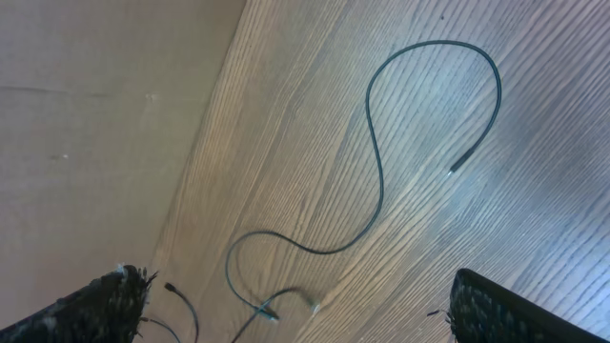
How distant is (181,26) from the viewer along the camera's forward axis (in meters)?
0.448

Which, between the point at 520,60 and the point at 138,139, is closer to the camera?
the point at 520,60

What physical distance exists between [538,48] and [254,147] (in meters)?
0.411

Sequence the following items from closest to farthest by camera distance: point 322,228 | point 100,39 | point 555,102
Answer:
point 555,102 < point 100,39 < point 322,228

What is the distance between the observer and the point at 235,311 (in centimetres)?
62.9

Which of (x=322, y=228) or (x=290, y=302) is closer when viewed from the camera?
(x=322, y=228)

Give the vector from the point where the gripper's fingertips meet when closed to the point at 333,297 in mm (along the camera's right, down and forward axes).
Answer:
(52, 176, 415)

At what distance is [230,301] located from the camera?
63.3 centimetres

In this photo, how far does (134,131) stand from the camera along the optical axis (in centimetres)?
49.4

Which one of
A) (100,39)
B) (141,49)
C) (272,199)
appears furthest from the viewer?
(272,199)

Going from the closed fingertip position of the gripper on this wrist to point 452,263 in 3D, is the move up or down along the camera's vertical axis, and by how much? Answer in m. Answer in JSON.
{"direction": "down", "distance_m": 0.090}

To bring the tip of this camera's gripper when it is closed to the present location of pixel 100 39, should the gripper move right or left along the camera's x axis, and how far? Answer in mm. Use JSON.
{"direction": "left", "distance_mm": 247}

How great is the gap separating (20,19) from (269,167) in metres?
0.351

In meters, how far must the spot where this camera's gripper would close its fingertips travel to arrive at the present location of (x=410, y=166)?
0.358

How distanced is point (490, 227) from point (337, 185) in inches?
8.18

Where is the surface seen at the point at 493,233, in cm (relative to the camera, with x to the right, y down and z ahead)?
(23.8, 8.0, 38.2)

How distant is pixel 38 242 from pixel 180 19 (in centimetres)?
40.7

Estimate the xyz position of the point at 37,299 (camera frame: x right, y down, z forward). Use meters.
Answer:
(-0.469, 0.230, 0.544)

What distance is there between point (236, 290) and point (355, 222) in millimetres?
304

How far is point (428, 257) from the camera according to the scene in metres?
0.425

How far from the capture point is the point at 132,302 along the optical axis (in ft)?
0.287

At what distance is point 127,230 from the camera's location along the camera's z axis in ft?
2.024

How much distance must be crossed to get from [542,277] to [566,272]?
2.4 centimetres

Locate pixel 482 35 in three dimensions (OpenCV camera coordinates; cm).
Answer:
(21.0, -15.6, 35.6)

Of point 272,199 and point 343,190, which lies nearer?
point 343,190

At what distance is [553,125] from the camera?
0.337 metres

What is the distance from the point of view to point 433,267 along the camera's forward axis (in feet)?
1.390
